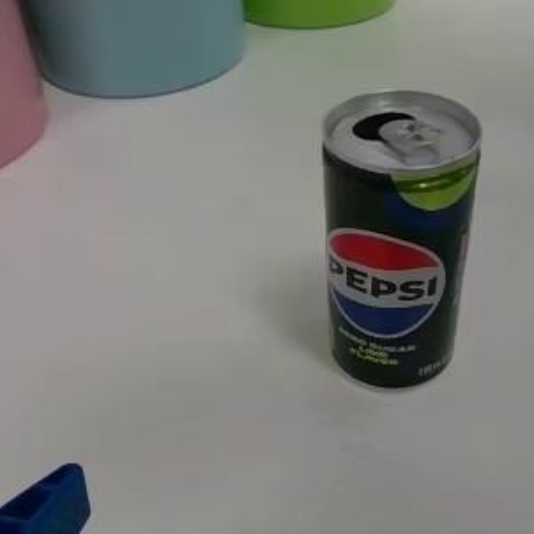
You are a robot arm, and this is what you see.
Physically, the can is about 11.2 centimeters in length.
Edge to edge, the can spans 4.9 centimeters.
